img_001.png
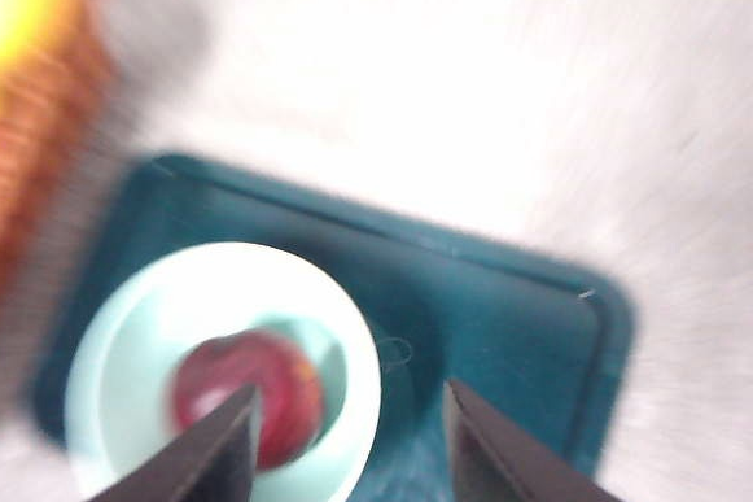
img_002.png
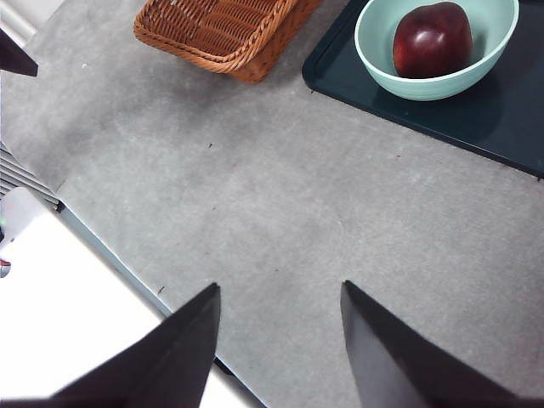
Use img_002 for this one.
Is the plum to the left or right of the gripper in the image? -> right
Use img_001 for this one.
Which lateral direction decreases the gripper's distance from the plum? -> left
